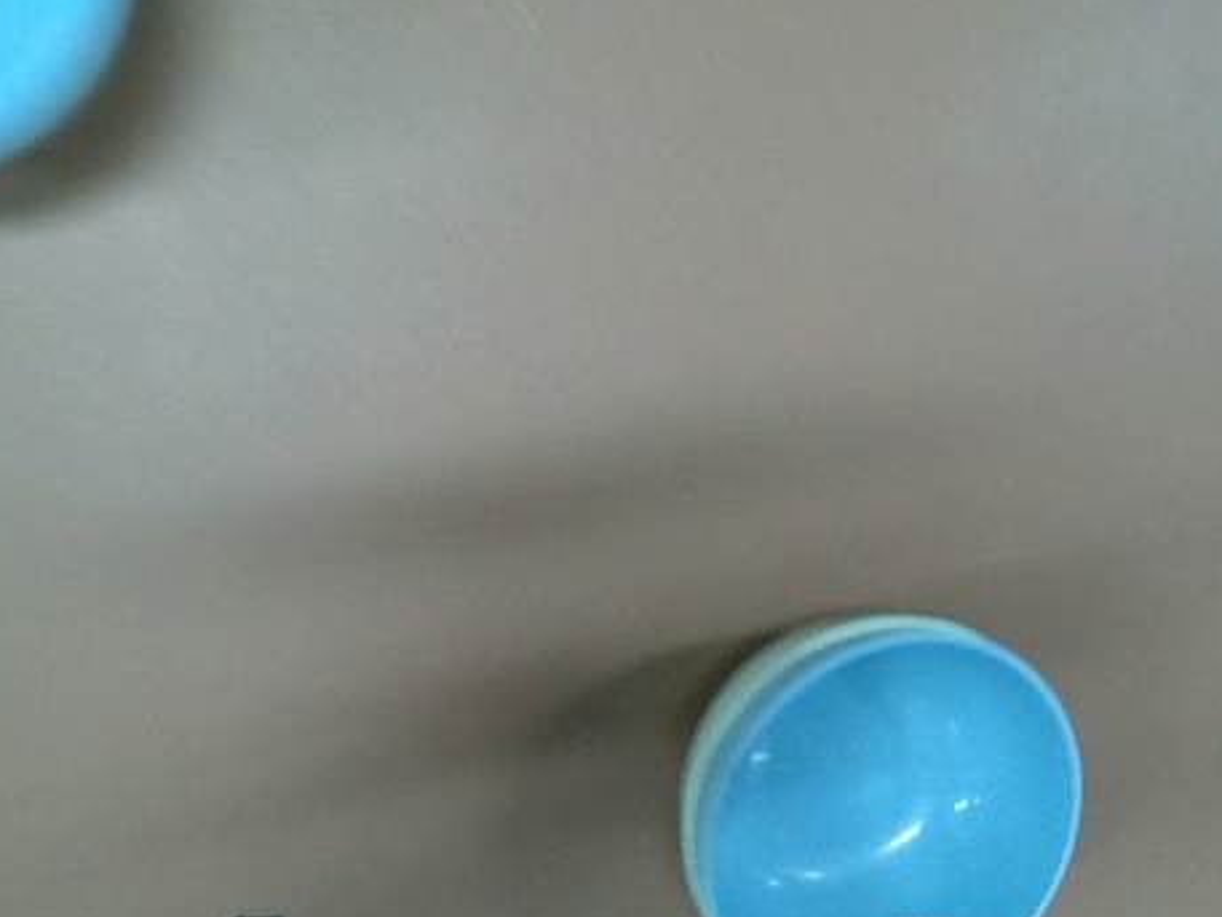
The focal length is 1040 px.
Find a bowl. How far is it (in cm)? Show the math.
Position in the image: (883, 771)
Edges: (683, 819), (1078, 819)
Span in pixels = 1078 - 683 = 395 px
True span ~ 13.5 cm
Distance from the camera = focal length * true span / span in pixels = 1040 * 13.5 / 395 = 35.5 cm
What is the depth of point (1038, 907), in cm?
35.2
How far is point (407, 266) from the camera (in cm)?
32.3
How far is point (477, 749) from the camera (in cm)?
35.8
